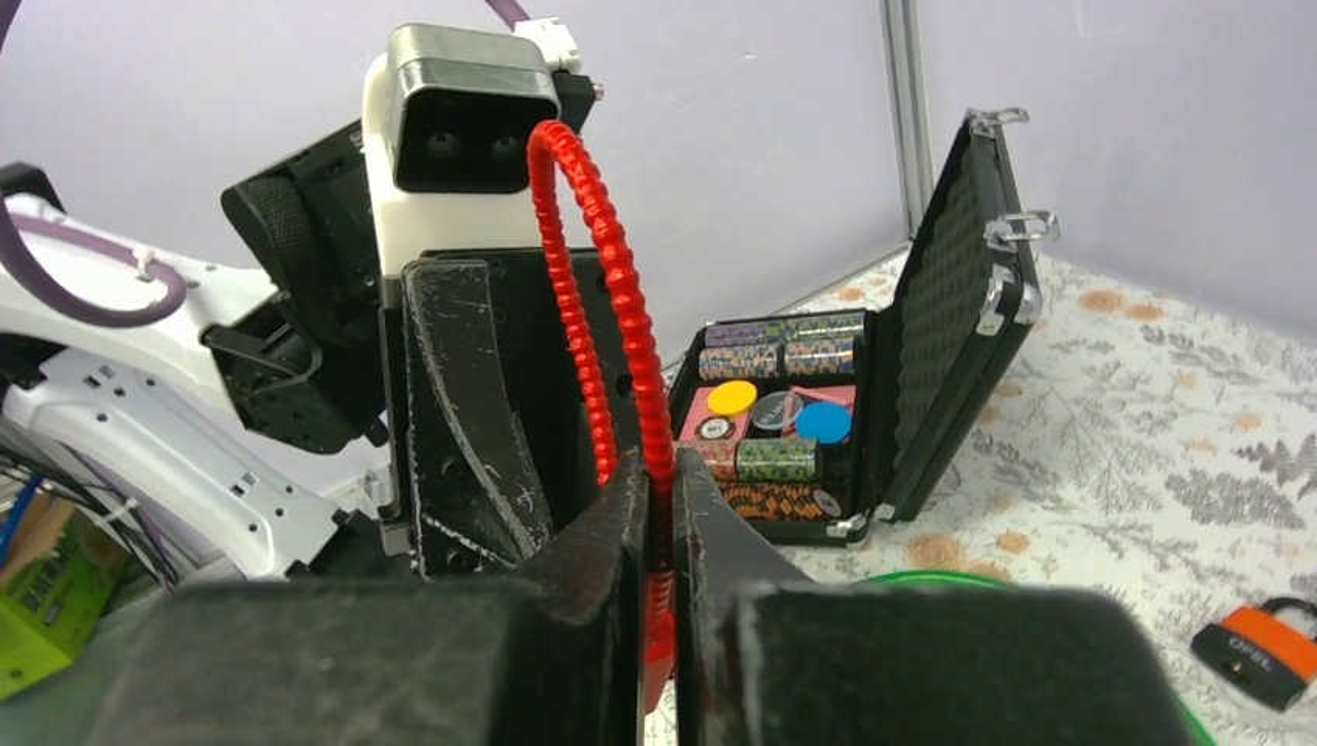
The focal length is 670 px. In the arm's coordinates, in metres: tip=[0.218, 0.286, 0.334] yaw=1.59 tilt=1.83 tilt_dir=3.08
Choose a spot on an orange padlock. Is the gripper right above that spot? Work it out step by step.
Orange padlock: at (1255, 655)
Spot straight below the gripper: below the picture
Gap right in the picture: about 0.233 m
Gap up in the picture: about 0.100 m
Picture right, in the arm's axes = (cos(yaw), sin(yaw)) = (cos(1.59), sin(1.59)) = (-0.019, 1.000)
Picture up, in the arm's axes = (-sin(yaw), cos(yaw)) = (-1.000, -0.019)
Move = gap right * picture right + gap up * picture up = 0.233 * (-0.019, 1.000) + 0.100 * (-1.000, -0.019) = (-0.104, 0.231) m
Goal = tip + move = (0.218, 0.286) + (-0.104, 0.231) = (0.114, 0.517) m
Length of the move = sqrt((-0.104)^2 + 0.231^2) = 0.253 m
Lined up (within 0.02 m)? 0.253 >= 0.02, so no
